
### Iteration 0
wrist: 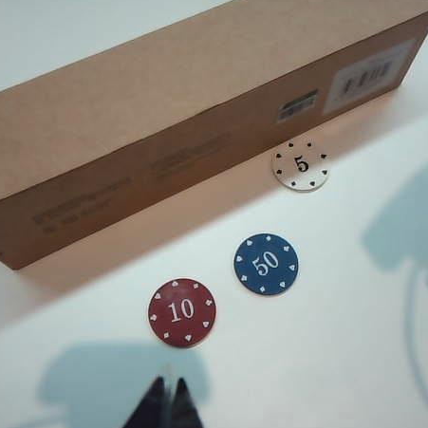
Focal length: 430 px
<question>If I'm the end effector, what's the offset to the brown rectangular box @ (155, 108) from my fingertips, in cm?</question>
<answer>left by 2.1; up by 2.3; forward by 16.0</answer>

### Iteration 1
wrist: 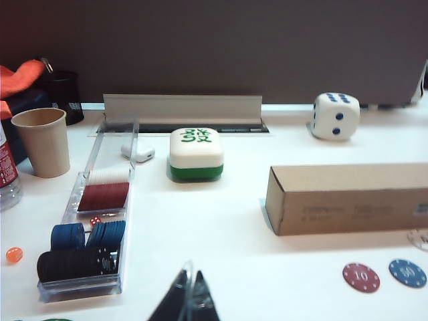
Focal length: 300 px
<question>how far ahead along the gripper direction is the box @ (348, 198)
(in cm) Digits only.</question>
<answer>24.4</answer>
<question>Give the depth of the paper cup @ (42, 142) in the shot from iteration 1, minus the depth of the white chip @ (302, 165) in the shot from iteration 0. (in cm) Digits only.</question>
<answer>16.2</answer>
